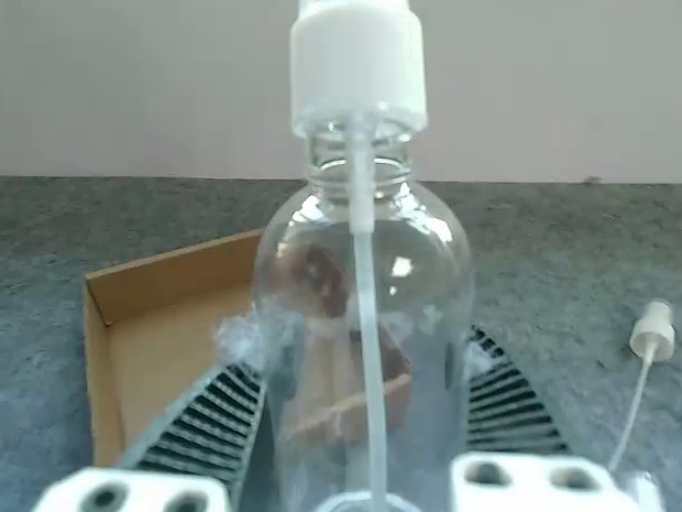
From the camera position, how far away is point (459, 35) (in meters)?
0.388

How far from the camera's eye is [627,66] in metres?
0.400

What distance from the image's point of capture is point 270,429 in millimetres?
106

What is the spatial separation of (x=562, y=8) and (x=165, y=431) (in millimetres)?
407

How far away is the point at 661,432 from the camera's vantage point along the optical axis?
0.872 ft

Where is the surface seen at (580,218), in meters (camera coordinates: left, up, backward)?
(-0.196, 0.031, -0.408)

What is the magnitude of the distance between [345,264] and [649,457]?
24.6 cm

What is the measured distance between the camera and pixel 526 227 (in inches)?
15.80

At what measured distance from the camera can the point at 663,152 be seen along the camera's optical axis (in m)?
0.448

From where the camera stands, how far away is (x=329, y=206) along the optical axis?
0.099 meters

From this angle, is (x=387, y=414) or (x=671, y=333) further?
(x=671, y=333)

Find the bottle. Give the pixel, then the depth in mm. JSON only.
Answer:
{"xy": [362, 289], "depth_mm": 96}

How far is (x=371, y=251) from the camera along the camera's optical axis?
95mm

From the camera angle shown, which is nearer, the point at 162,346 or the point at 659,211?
the point at 162,346

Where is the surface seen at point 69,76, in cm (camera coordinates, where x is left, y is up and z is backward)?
(22.6, 15.0, -41.4)

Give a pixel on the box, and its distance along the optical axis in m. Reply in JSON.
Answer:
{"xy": [129, 322], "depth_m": 0.330}

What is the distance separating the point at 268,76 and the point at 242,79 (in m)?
0.023

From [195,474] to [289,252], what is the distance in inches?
1.75

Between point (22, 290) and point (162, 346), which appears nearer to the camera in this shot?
point (162, 346)
